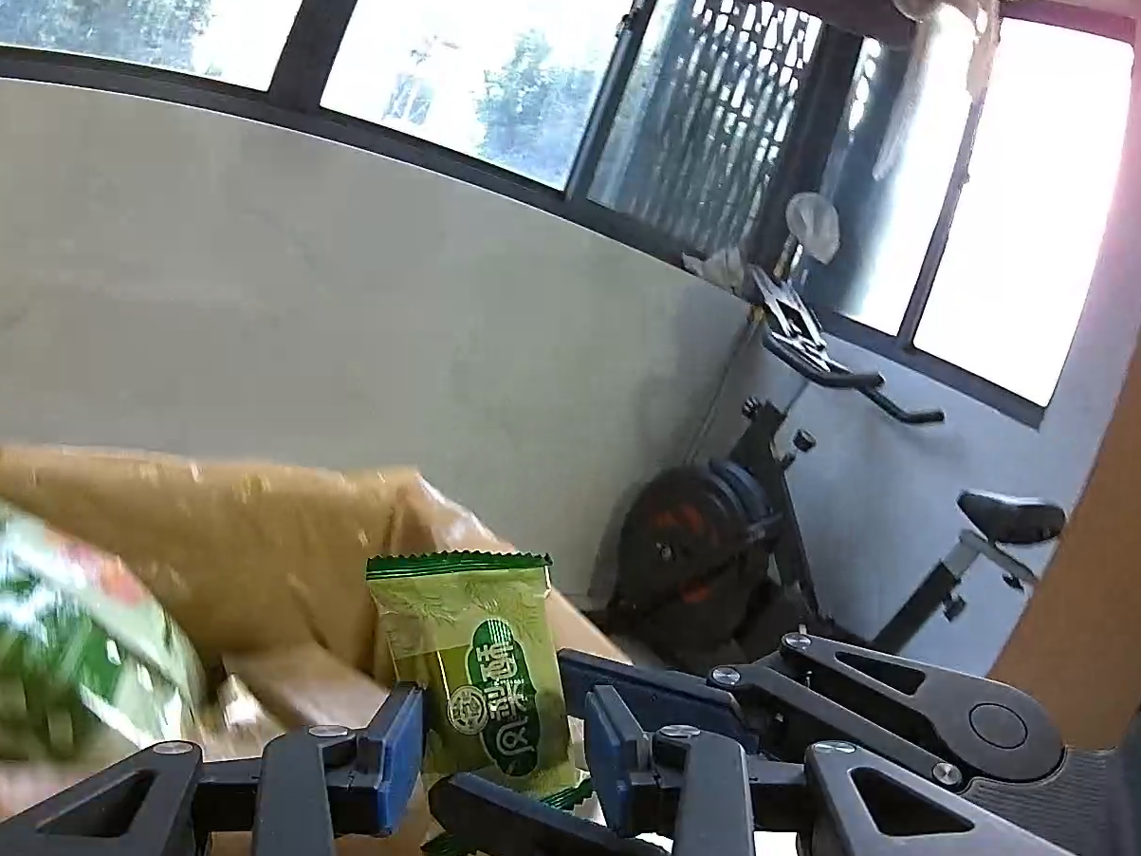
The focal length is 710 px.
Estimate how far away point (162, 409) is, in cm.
122.9
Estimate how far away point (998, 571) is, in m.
1.159
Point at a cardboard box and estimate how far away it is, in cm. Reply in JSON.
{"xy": [285, 509], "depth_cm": 33.0}
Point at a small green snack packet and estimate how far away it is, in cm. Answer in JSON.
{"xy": [485, 650], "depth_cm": 14.0}
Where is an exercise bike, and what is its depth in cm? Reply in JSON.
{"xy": [800, 574], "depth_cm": 139.5}
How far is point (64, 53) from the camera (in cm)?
90.1
